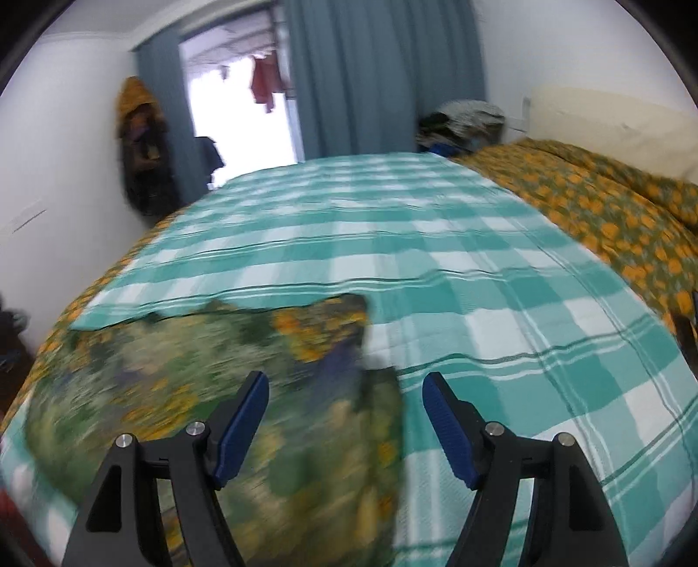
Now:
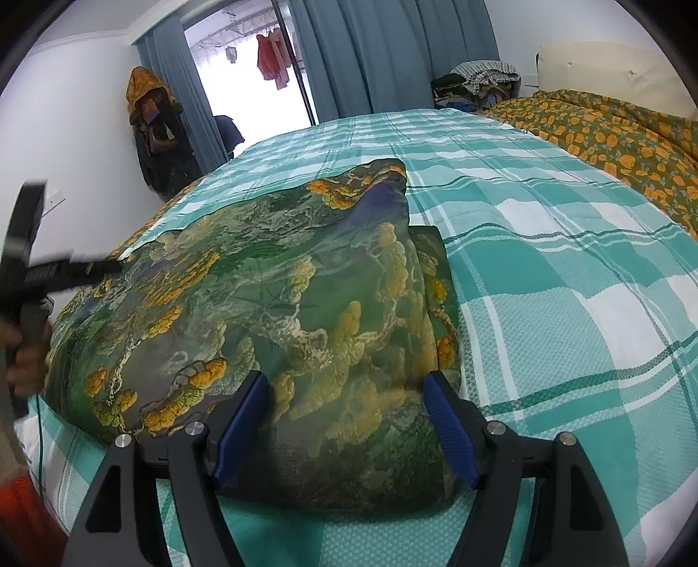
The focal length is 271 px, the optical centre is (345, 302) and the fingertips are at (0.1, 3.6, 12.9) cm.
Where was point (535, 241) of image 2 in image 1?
[496, 367]
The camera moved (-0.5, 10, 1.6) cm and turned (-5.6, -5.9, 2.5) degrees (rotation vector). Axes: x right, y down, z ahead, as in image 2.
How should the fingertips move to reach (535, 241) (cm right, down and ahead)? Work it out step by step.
In image 1: (496, 367)
Lens distortion: too large to triangulate
Estimated depth ~ 21.4 cm
Right of the camera ~ 18.8 cm
Down from the camera ~ -6.0 cm
Offset = (right, down, depth) - fingertips = (18.8, -6.0, 21.4) - (0.1, 3.6, 12.9) = (18.7, -9.6, 8.5) cm
Between the fingers? no
